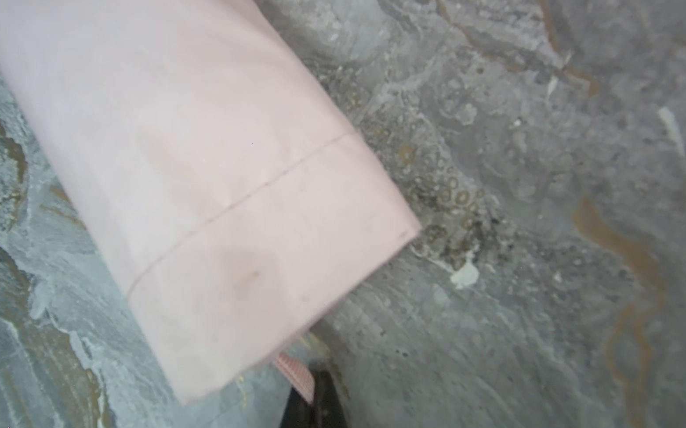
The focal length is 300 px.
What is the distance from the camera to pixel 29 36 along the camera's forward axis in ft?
0.244

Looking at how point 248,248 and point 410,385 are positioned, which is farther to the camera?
point 410,385

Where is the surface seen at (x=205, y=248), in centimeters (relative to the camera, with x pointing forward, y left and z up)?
(6.3, 3.1, -0.7)

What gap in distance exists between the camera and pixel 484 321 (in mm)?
95

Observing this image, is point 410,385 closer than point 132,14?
No

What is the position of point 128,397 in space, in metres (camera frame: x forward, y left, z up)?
(0.102, 0.081, -0.065)

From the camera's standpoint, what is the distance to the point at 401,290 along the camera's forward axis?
97 mm

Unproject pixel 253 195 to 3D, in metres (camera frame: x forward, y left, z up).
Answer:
(0.066, 0.021, 0.004)

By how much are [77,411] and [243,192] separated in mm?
118

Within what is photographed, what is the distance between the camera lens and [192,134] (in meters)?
0.067

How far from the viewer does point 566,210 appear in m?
0.095

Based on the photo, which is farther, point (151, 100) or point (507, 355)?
point (507, 355)

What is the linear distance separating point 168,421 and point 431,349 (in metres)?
0.097

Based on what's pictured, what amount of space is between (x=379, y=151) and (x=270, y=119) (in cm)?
4.1

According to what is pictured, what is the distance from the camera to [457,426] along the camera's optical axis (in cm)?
9.4

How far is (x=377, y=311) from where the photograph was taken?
9.7 cm

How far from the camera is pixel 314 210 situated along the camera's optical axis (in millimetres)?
68

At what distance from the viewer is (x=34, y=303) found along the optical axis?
0.106 meters

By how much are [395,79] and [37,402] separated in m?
0.179

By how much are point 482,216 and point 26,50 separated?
13.9cm
